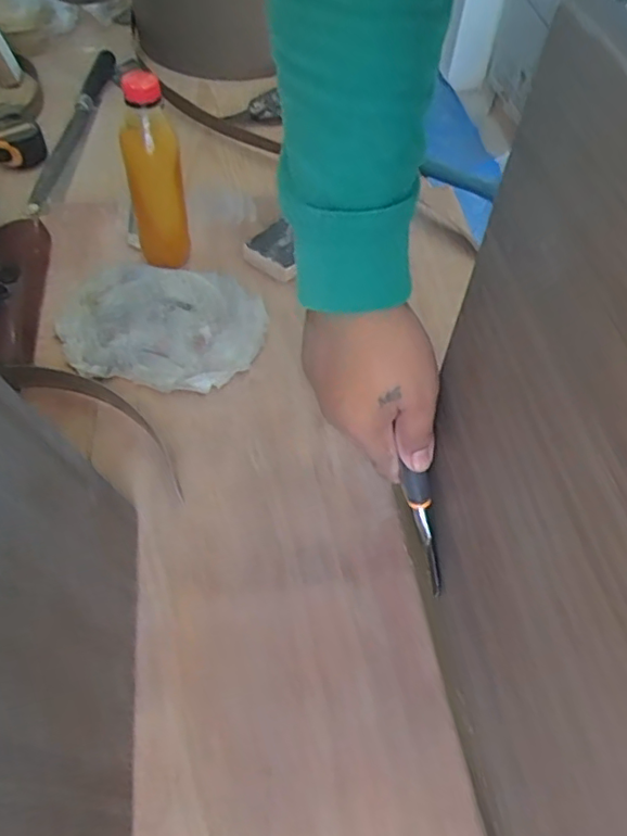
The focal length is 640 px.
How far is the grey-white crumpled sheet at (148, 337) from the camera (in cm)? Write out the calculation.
Endpoints: (59, 318), (263, 345)
Real size ≈ 18.9 cm
Size in the image = sqrt((263 - 59)^2 + (345 - 318)^2) = 206 px
Depth = focal length * real size / size in the image = 640 * 18.9 / 206 = 58.7 cm
